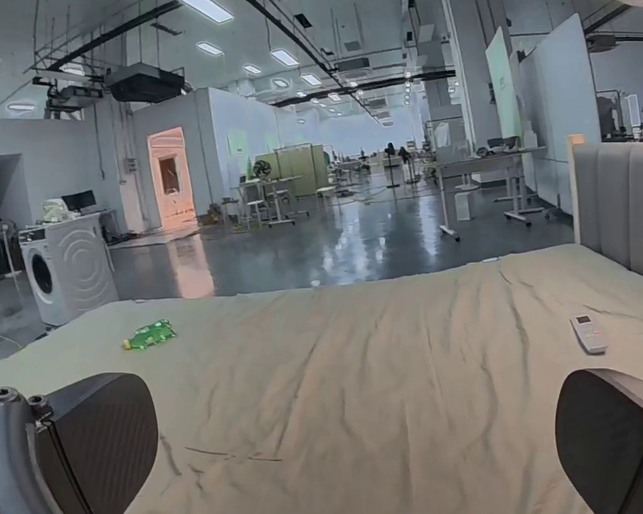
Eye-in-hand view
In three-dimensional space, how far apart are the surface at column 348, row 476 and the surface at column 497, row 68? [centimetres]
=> Somewhere around 463.5 centimetres.
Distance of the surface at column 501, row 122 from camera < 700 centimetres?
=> Yes
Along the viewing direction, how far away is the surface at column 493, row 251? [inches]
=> The camera is 104.9 inches from the surface at column 493, row 251.
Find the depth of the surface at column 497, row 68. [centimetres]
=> Looks like 362.3 centimetres.
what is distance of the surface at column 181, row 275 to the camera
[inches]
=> I'd say 156.0 inches.
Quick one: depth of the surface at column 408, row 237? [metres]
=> The surface at column 408, row 237 sits about 3.679 metres away.
